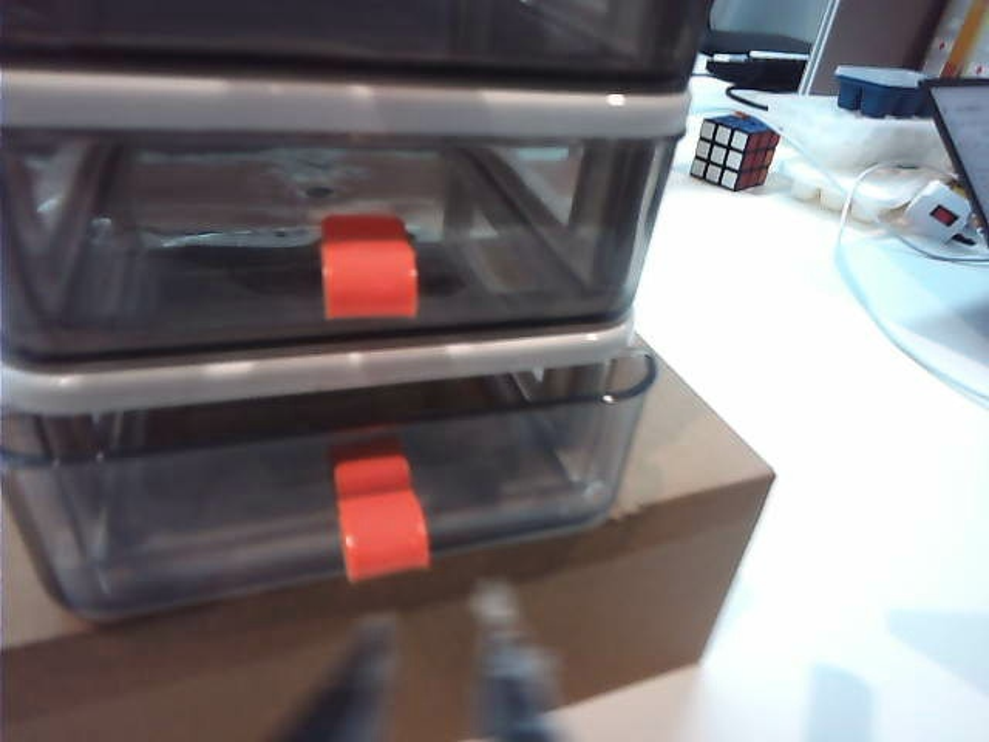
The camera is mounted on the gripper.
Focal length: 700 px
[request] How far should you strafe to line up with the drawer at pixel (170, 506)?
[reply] left 2.5 in
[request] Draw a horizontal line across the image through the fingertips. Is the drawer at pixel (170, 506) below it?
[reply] no
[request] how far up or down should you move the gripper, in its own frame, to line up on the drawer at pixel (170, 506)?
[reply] down 0.8 in
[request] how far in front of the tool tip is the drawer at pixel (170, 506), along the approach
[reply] 2.1 in
